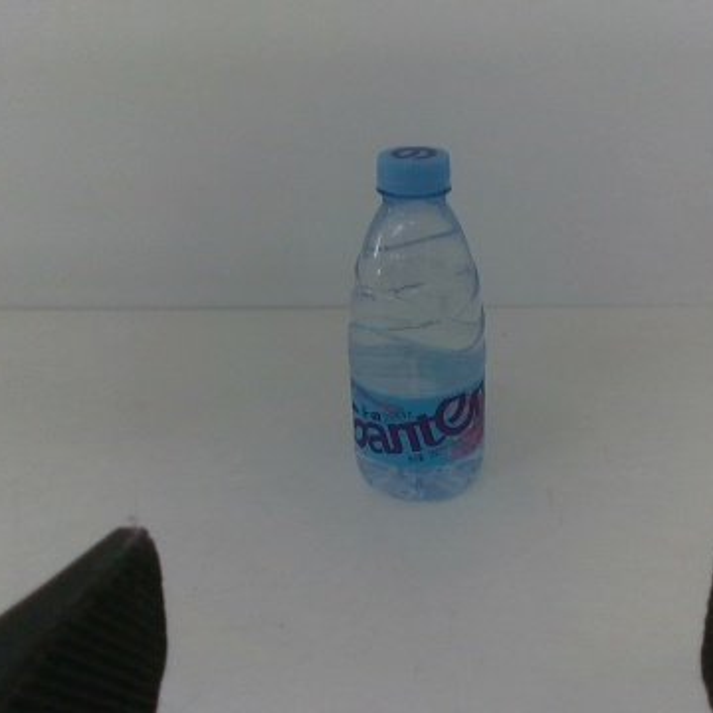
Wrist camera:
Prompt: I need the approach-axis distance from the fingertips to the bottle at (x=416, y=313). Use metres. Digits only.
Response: 0.282

